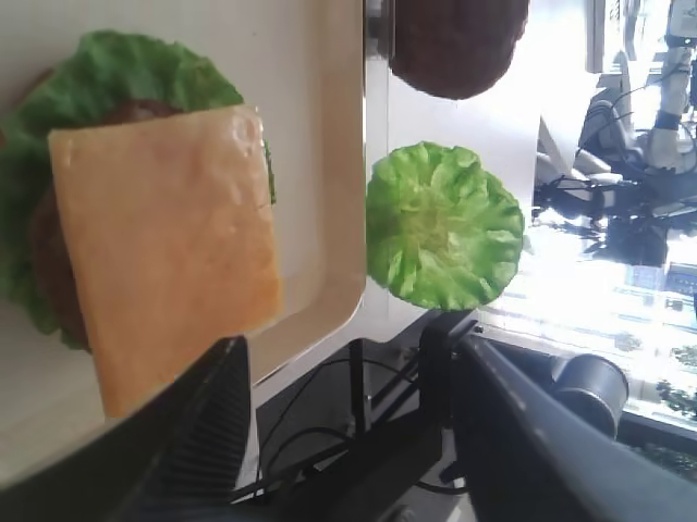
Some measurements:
- shift to point the gripper at the cheese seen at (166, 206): Left 5.7 cm / up 1.9 cm.
- end effector to the cheese axial: 5.4 cm.
